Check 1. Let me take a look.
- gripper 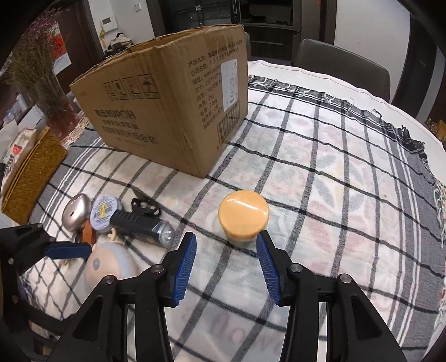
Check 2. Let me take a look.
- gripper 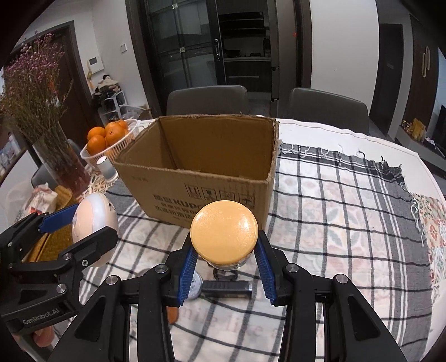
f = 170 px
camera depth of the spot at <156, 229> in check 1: 14cm
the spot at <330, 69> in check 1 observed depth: 38cm
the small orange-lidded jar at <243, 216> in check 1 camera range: 13cm
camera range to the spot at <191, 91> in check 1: 12cm
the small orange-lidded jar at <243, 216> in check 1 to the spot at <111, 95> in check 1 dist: 17cm
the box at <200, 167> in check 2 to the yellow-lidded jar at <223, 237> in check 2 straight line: 30cm
